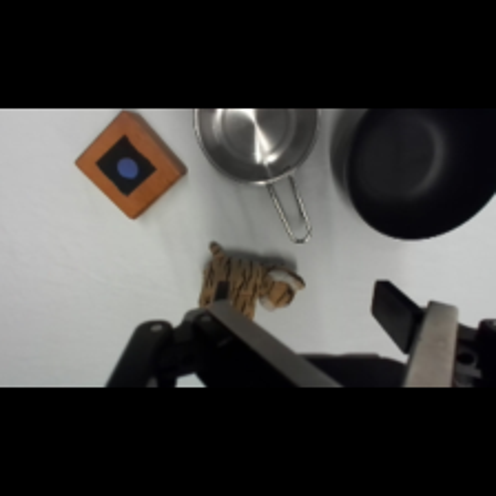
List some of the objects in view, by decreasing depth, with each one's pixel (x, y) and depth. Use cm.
1. black pan: [410, 173], 34.9 cm
2. brown toy tiger: [251, 282], 34.5 cm
3. stainless steel pot: [260, 147], 33.5 cm
4. orange wooden block: [129, 162], 30.5 cm

